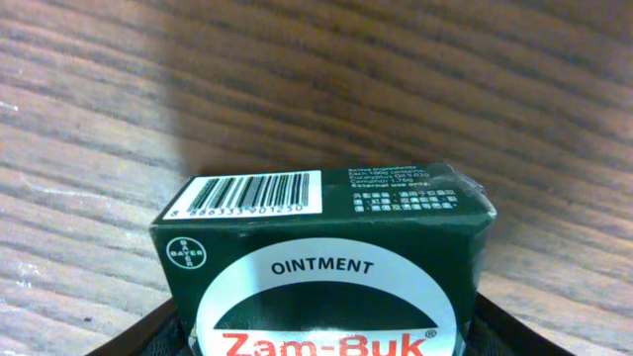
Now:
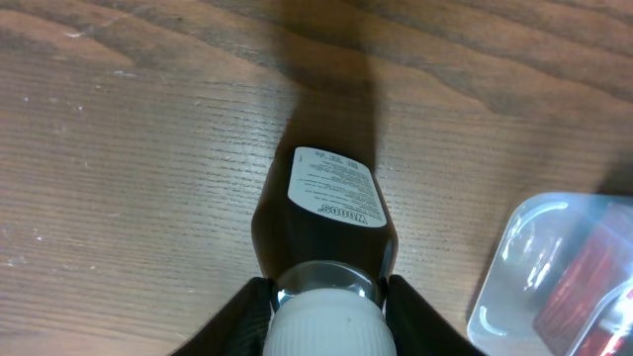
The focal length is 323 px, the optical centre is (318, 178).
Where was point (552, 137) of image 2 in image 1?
out of view
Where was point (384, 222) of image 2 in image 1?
out of view
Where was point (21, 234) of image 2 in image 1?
out of view
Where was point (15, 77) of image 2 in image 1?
out of view
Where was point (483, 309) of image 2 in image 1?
out of view
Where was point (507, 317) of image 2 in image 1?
out of view
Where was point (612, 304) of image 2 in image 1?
out of view
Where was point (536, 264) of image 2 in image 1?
out of view
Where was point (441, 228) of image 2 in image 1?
out of view
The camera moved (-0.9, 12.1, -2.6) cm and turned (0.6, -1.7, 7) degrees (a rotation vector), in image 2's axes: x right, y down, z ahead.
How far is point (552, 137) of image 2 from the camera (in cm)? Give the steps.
Same point in image 1: out of view, so can't triangulate
Estimated depth ~ 15.7 cm
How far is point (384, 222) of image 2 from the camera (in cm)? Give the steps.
Same point in image 1: out of view, so can't triangulate
Estimated depth ~ 11.0 cm
